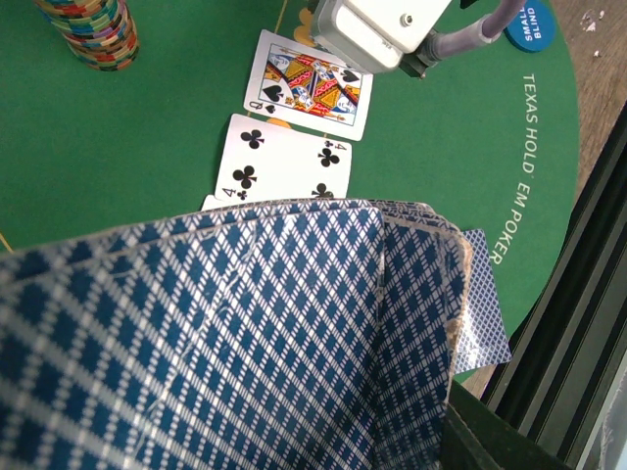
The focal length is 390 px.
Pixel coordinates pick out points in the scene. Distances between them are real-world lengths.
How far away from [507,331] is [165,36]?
320mm

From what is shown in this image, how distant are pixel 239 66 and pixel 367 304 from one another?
0.24 meters

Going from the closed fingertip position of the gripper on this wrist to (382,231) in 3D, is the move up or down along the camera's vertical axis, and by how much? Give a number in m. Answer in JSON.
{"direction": "up", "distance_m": 0.036}

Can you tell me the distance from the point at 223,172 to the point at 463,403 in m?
0.21

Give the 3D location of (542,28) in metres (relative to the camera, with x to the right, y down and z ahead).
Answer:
(0.190, -0.177, 0.320)

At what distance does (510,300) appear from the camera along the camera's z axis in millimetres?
289

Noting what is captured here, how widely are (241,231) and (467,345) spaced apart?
254mm

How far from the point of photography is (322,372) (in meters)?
0.07

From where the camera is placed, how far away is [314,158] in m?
0.26

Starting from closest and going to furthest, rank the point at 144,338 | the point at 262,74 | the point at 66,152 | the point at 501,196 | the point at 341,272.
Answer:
the point at 144,338 → the point at 341,272 → the point at 66,152 → the point at 262,74 → the point at 501,196

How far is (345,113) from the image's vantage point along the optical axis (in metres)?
0.27

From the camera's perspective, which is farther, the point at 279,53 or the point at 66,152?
the point at 279,53

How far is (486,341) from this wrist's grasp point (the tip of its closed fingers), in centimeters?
21.6

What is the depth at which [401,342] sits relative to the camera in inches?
2.69

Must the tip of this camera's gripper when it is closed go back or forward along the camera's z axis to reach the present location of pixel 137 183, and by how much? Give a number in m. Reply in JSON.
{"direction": "forward", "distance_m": 0.144}

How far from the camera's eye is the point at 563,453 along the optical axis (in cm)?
28.7

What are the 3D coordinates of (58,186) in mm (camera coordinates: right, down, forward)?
(-156, -31, 229)

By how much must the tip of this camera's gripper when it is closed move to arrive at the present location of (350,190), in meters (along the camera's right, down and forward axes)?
(0.022, -0.068, 0.175)

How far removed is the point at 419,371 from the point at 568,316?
30.2cm

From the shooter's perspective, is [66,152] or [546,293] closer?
[66,152]

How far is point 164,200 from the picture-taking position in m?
0.24

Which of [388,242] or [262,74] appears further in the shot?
[262,74]

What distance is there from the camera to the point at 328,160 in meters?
0.26

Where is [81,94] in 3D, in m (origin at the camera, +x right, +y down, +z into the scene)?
(-0.147, -0.090, 0.237)

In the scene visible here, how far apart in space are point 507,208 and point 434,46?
0.561ft

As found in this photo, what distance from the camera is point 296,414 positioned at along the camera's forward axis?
0.06 m

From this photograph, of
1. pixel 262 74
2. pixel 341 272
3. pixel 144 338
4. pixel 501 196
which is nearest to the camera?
pixel 144 338
